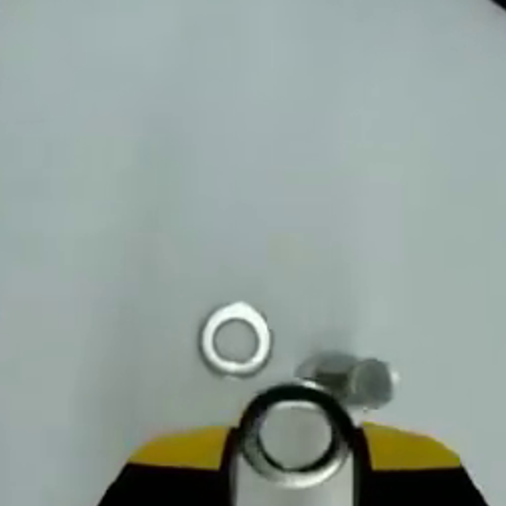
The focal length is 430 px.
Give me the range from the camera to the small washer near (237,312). In camera coordinates, the small washer near (237,312) has a depth of 203 mm.
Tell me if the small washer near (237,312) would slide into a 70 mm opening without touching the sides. yes
